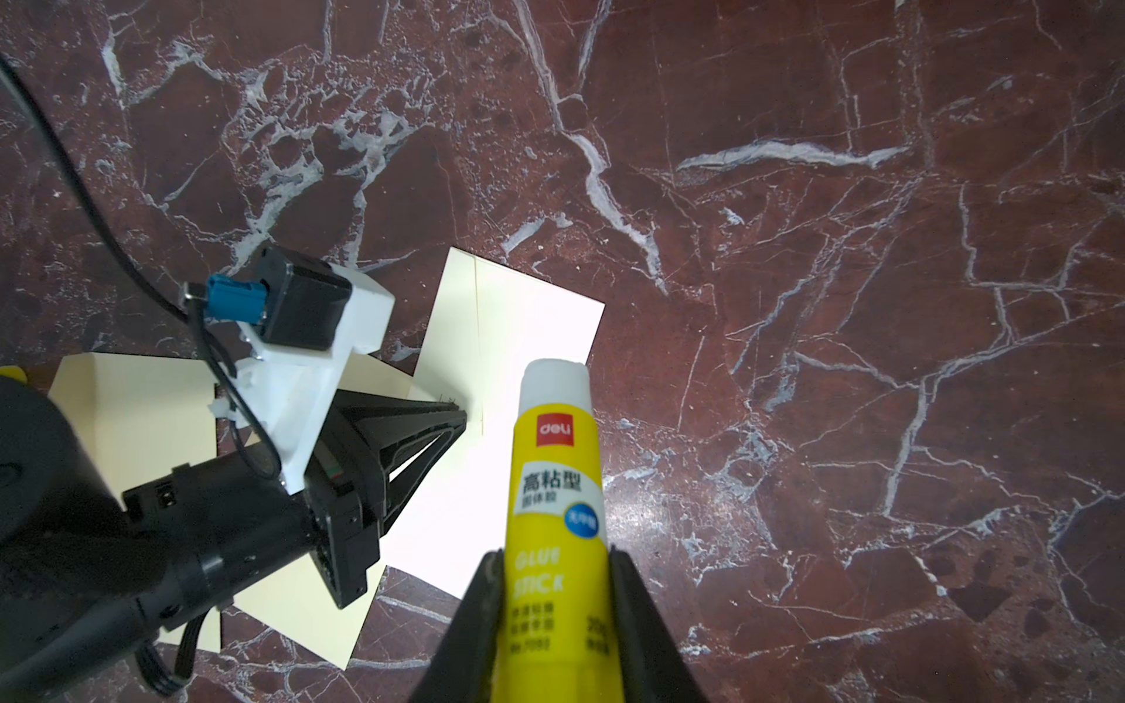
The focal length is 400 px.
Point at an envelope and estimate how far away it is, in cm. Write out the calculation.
Pixel: (505, 320)
Opposite edges: (419, 578), (528, 276)
Size in the image = √((528 - 419)² + (578 - 276)²) = 321 px
Actual size ≈ 22.1 cm
Depth = focal length × actual size / size in the image = 400 × 22.1 / 321 = 27.5 cm
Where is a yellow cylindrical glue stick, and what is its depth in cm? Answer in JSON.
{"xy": [556, 642], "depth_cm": 6.9}
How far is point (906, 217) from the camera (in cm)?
23.6
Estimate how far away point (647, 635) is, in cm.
6.7
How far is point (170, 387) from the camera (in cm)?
30.7
